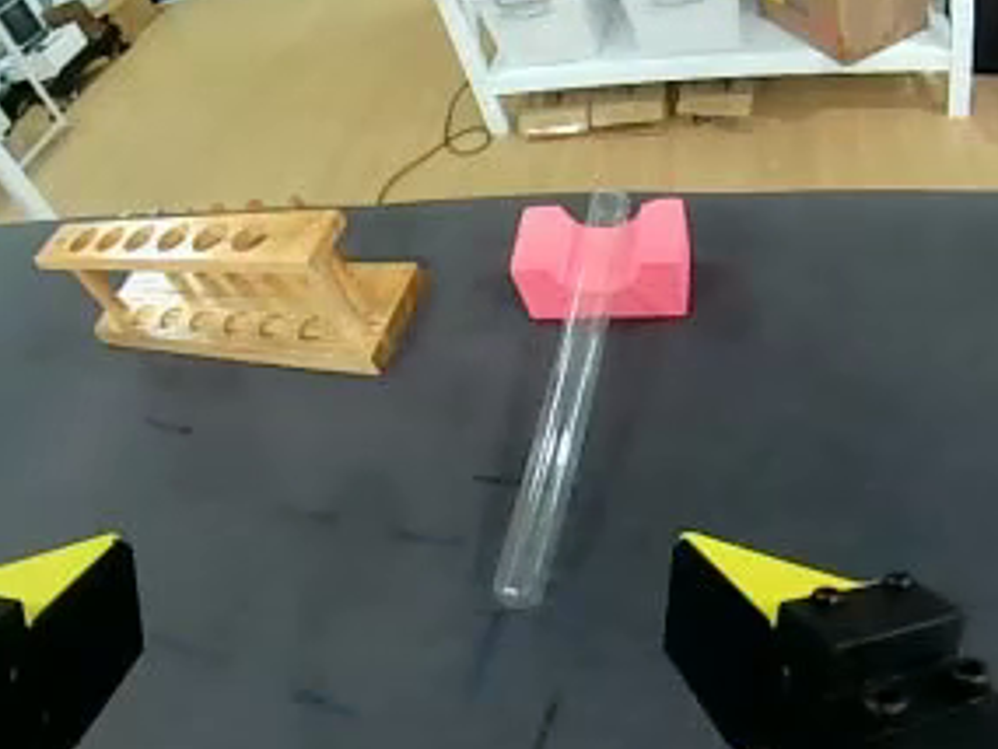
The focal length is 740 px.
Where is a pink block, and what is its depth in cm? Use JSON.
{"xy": [639, 260], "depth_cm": 32.3}
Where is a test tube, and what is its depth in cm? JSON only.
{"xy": [548, 488], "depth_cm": 30.1}
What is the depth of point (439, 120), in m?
2.00
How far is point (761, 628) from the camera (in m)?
0.08
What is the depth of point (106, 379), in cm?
47.0
